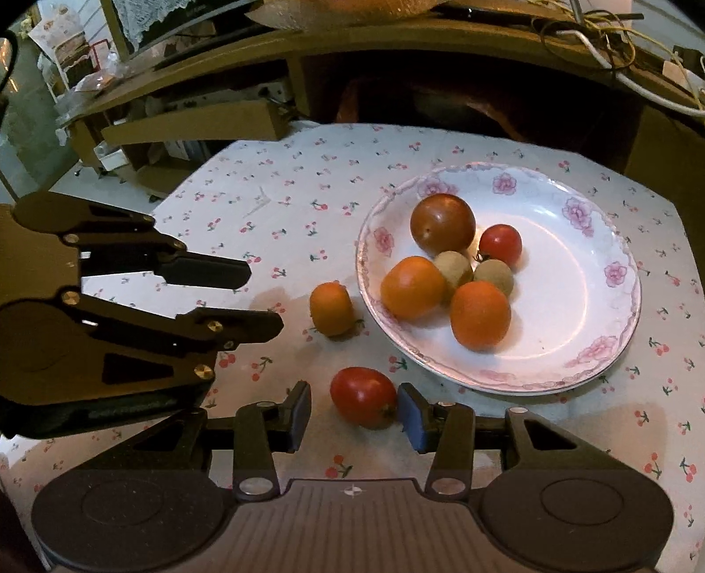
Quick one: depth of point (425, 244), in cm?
About 20.0 cm from the camera.
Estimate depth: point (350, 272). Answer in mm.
It's roughly 231 mm from the lens.
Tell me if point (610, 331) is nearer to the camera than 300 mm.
Yes.
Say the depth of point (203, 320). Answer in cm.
The depth is 12.7 cm.
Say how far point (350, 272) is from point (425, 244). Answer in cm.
About 5.8 cm.
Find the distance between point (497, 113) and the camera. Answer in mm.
The camera is 312 mm from point (497, 113).
